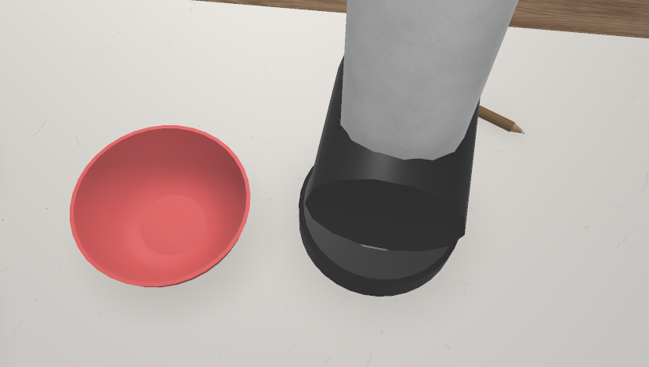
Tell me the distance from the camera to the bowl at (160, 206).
51.9cm
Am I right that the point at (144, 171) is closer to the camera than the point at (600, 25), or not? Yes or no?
yes
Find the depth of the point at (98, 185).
49.4cm
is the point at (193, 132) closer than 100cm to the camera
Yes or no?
yes
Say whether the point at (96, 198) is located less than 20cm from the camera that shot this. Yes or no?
no
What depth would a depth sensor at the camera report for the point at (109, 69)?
58.7cm
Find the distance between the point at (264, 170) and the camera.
54.2cm
